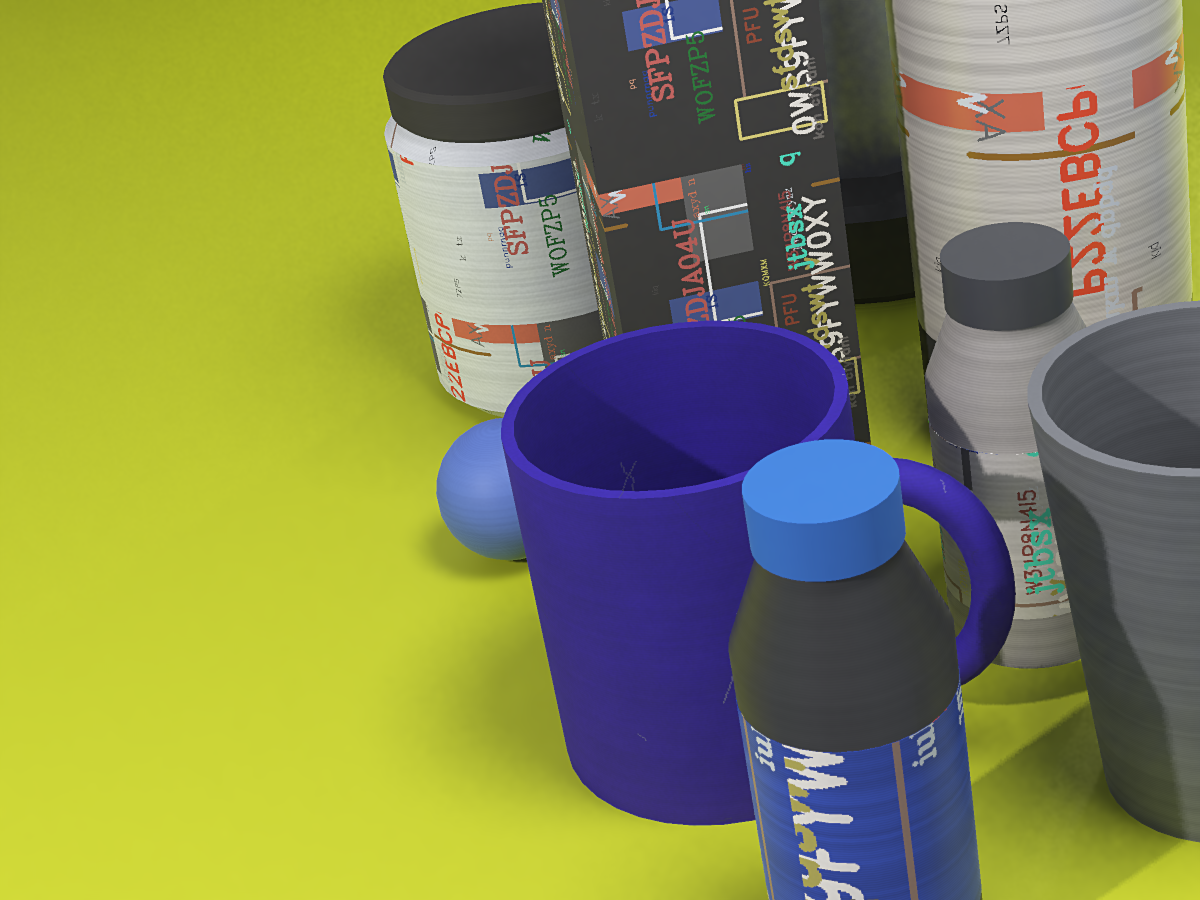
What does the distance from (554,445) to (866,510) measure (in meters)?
0.144

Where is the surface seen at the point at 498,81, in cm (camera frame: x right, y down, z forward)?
(-2.9, -10.7, 67.3)

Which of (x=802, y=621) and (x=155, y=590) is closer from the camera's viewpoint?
(x=802, y=621)

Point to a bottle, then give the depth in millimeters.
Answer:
[849,688], 439 millimeters

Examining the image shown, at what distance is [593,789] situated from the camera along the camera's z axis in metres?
0.558

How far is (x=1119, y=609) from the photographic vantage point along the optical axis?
1.579 feet

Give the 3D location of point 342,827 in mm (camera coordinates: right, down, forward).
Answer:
(-63, 92, 563)

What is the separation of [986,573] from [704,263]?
134 millimetres

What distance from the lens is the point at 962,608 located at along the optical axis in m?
0.577

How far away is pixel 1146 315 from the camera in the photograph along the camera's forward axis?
50.8 cm

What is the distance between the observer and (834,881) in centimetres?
46.3

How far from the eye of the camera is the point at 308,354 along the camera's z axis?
787 mm

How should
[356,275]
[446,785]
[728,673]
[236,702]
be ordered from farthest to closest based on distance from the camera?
[356,275], [236,702], [446,785], [728,673]

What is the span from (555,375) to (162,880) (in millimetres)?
154

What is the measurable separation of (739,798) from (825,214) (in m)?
0.160

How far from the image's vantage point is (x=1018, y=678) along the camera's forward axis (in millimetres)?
571

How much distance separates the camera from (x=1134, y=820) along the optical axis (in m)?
0.520

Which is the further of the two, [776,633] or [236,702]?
[236,702]
